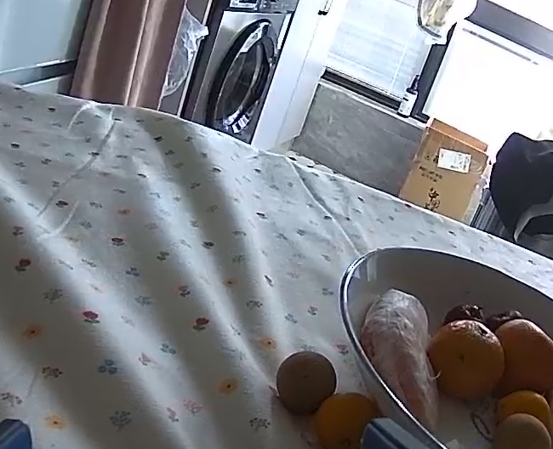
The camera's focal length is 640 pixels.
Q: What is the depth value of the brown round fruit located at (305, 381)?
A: 25.6 centimeters
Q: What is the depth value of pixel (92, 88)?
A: 121.9 centimeters
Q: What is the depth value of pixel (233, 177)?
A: 44.8 centimeters
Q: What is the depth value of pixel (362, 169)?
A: 287.4 centimeters
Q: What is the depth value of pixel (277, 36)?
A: 208.6 centimeters
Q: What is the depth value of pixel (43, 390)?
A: 21.8 centimeters
